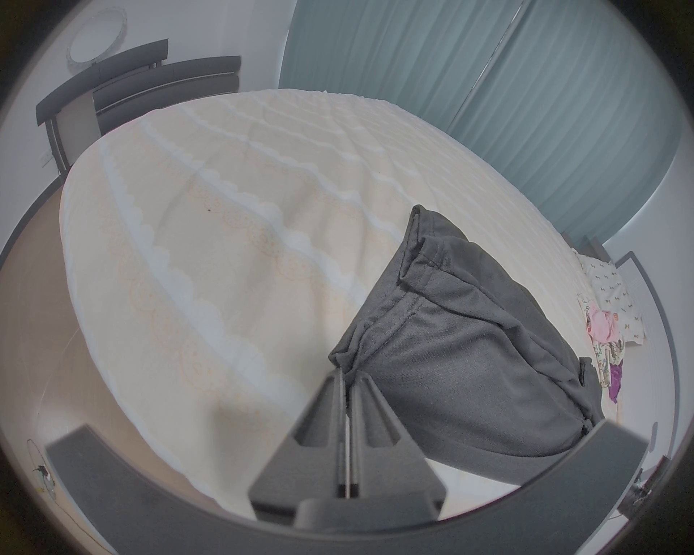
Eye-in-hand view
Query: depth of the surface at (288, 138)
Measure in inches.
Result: 8.6 in from the camera.
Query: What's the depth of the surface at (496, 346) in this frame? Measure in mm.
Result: Its depth is about 120 mm.
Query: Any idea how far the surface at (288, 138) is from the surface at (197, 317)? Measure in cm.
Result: About 25.2 cm, straight-line.
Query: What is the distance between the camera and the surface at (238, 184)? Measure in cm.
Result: Roughly 14.2 cm from the viewpoint.
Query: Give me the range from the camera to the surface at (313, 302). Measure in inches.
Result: Around 4.3 in.
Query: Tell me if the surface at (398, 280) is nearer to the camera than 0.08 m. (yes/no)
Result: no
